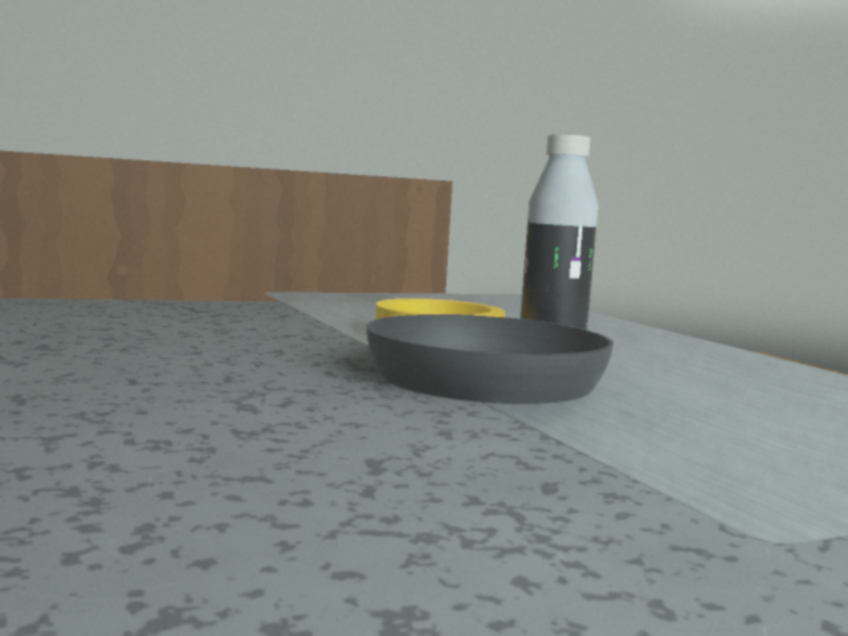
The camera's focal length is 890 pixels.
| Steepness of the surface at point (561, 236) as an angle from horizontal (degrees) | 90 |
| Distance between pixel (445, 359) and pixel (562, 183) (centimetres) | 21.2 |
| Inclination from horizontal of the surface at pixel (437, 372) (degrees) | 71 |
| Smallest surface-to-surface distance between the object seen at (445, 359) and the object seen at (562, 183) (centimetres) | 3.9 |
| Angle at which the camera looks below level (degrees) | 8 |
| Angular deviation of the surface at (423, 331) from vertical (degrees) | 16 |
